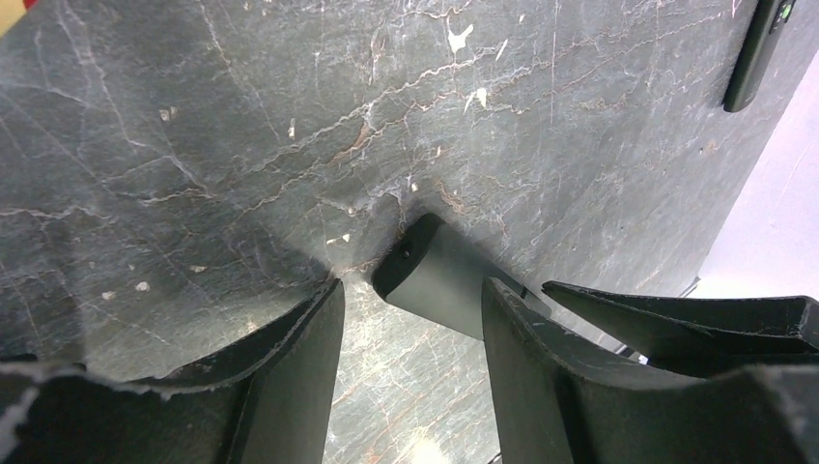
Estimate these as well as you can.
(1) The plain black remote on the left side of the tool? Write 1 for yes and 0 for no.
Solution: 0
(2) Tell me how far into the scene the plain black remote sits, measured from the camera.
Solution: 300 millimetres
